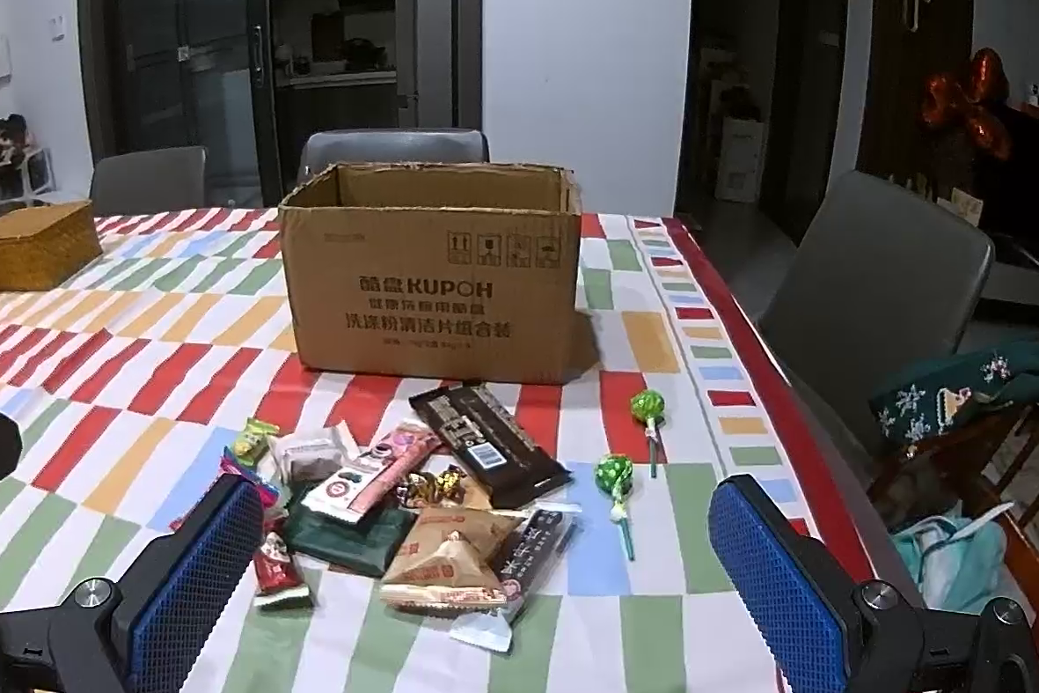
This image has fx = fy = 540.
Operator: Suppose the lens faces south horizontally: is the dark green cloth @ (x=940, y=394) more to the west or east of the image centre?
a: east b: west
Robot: b
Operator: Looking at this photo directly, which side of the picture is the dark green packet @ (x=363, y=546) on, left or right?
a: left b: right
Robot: a
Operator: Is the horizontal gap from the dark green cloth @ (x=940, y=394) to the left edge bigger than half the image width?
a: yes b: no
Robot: a
